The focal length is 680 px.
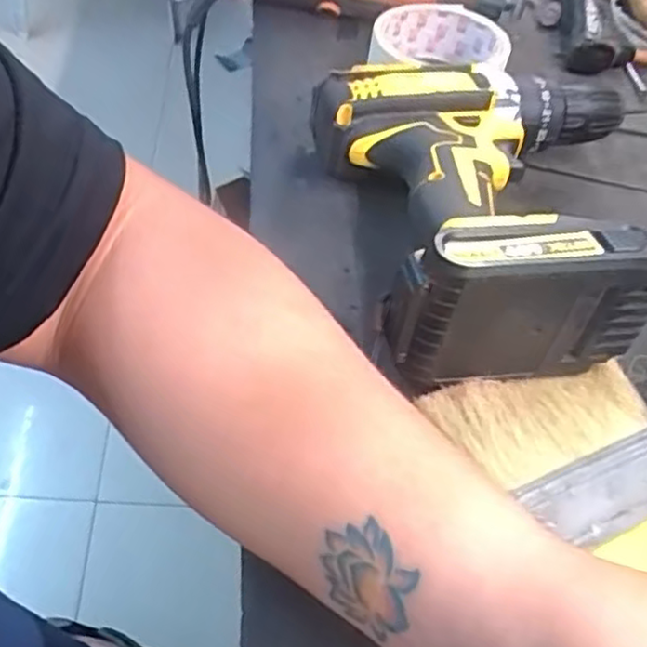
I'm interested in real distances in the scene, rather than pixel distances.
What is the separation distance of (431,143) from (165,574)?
86.0cm

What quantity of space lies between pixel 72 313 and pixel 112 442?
2.723 ft

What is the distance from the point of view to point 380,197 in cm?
40.6

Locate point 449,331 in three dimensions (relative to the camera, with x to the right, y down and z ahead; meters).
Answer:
(0.053, 0.004, 0.293)

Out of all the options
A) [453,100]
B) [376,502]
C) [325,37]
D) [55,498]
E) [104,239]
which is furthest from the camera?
[55,498]

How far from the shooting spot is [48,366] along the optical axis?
31.6cm

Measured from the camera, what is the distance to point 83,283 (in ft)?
0.938

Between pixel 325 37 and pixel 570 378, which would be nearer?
pixel 570 378

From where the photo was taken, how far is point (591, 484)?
0.974 feet

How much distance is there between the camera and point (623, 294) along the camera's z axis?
0.302 metres

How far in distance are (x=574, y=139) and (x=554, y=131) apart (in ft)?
0.066

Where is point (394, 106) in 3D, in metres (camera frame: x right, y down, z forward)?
(0.039, -0.122, 0.395)

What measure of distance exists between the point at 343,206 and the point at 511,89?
0.118 m

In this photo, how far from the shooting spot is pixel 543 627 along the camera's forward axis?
171mm

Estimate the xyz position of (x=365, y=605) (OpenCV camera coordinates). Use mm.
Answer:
(13, 90, 212)

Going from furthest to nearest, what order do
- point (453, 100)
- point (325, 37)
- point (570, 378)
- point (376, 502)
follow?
point (325, 37)
point (453, 100)
point (570, 378)
point (376, 502)

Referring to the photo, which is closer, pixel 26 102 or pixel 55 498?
pixel 26 102

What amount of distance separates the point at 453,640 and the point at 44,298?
8.30 inches

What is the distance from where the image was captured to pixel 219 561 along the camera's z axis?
103.0cm

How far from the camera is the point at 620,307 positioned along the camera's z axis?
0.309m

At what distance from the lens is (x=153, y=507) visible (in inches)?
41.29

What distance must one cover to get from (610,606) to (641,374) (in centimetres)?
20.5

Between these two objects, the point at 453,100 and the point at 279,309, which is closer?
the point at 279,309
